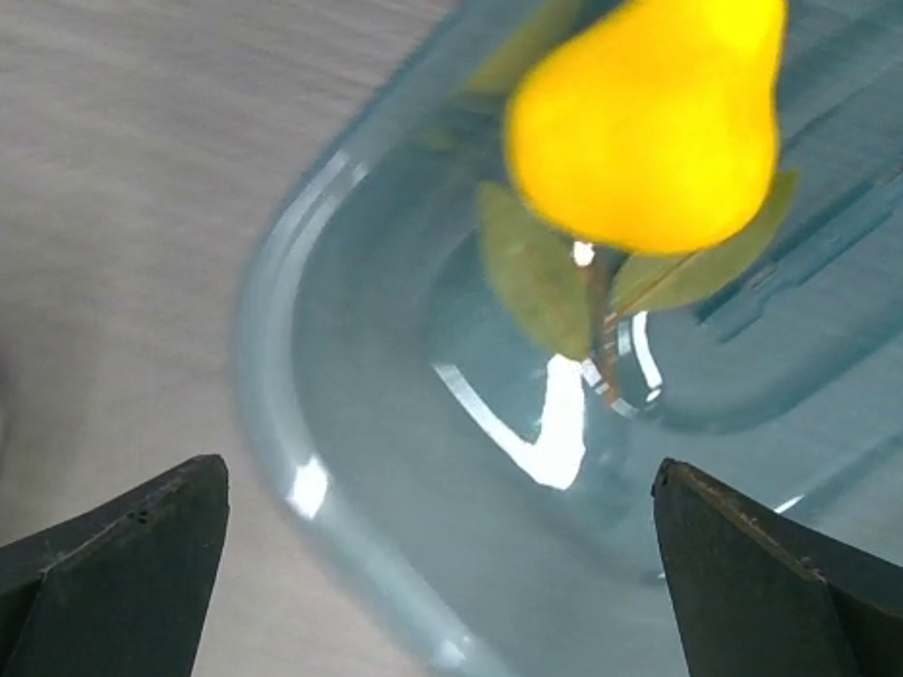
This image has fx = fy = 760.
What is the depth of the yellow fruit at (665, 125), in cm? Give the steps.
Actual size ≈ 8.2 cm
Edge pixels: (543, 218), (782, 37)
Size in the image = √((782 − 543)² + (218 − 37)²) = 300 px
Distance from the camera = focal length × actual size ÷ size in the image = 760 × 8.2 ÷ 300 = 20.8 cm
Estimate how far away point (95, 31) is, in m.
0.268
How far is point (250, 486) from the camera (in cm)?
31.7
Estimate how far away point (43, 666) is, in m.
0.084
